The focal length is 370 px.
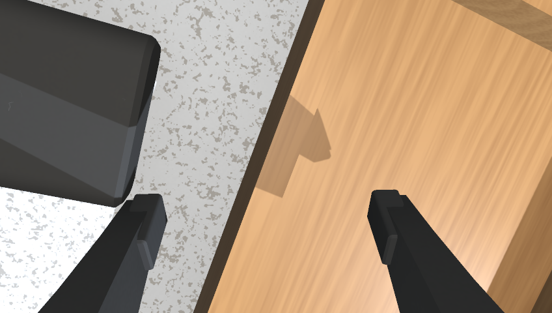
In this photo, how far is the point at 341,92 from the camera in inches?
3.81

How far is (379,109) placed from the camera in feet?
0.327

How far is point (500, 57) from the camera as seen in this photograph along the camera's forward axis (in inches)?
4.04

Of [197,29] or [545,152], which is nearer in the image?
[197,29]

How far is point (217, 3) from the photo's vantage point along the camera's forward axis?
0.090m

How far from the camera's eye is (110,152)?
7.7cm

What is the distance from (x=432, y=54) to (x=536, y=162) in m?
0.048

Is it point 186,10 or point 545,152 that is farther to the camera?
point 545,152

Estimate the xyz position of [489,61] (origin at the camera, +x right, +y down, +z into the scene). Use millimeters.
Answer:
(59, -26, 102)

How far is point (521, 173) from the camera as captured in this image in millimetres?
111

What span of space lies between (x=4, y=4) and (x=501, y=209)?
13.4 centimetres

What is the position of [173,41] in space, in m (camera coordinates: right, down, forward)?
(-0.025, -0.028, 0.090)

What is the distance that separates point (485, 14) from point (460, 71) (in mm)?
15

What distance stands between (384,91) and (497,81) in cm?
3.4

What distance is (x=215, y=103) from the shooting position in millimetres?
95

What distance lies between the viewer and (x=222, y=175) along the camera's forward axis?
3.89 inches

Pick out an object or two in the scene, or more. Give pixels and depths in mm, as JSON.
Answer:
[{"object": "tray", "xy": [409, 131], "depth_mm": 102}, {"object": "charger", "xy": [72, 103], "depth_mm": 74}]
